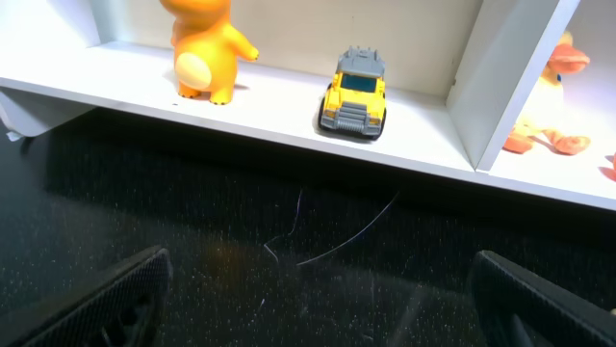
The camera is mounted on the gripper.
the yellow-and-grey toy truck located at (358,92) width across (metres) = 0.05
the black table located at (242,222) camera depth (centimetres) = 33
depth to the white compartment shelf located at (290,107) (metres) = 0.35
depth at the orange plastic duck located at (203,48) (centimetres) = 31
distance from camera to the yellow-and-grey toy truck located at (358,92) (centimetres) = 29
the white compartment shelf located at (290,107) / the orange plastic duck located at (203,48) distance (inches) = 4
